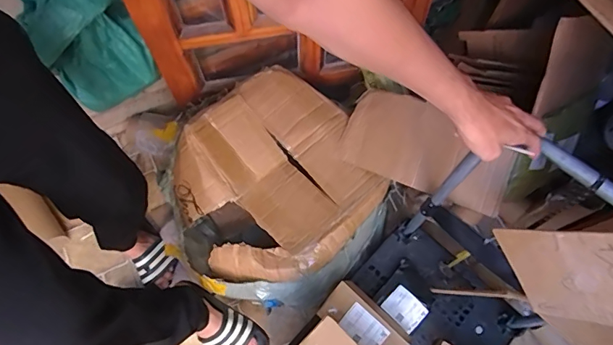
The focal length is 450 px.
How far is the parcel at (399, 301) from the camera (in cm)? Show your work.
Edges: (389, 278), (427, 316)
Physical size: about 13.5 cm
Size in the image = sqrt((427 - 389)^2 + (316 - 278)^2) = 54 px
Distance from the camera = focal length * physical size / size in the image = 450 * 13.5 / 54 = 112.5 cm
